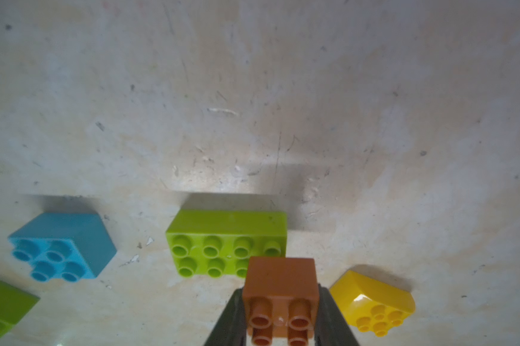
Someone faces the lens and wants the long lime-green brick at 201,233. Starting from the blue brick at 64,243, which way should they reach, their right or left? left
If the long lime-green brick at 201,233 were stacked directly on top of the blue brick at 64,243, which way would the long lime-green brick at 201,233 have to shift sideways in the image: left or right? left
